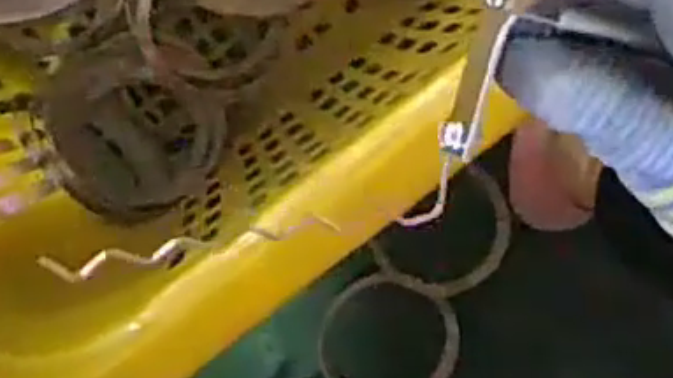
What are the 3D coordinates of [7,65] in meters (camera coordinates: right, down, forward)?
(-0.239, -0.089, 0.767)

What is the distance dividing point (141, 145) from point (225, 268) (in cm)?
39.7

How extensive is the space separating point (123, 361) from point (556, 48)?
23.1 centimetres

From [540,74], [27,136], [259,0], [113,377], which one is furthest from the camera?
[259,0]

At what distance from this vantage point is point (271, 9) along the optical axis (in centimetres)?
78.7

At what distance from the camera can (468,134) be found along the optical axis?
0.254 meters

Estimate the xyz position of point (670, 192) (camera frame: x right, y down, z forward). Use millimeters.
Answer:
(84, 1, 258)

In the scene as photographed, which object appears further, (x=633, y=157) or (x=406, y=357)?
(x=406, y=357)

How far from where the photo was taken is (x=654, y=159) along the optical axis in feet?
0.831

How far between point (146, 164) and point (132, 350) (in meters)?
0.407

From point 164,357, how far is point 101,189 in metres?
0.411

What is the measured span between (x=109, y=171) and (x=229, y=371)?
18.2 cm

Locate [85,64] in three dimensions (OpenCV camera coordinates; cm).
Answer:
(-18.7, -9.2, 78.2)

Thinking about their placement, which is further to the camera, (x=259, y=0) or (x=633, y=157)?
(x=259, y=0)

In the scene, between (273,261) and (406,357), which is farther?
(406,357)

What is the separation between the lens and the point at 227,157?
78.0 cm

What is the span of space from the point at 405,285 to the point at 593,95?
594mm

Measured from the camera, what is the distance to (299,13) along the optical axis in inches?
31.40

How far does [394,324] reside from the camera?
0.839 meters

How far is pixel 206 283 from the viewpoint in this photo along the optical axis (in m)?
0.418

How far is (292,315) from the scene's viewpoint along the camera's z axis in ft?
2.709

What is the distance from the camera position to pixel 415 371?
2.755 feet

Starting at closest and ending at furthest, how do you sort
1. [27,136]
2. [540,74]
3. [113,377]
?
[540,74]
[113,377]
[27,136]
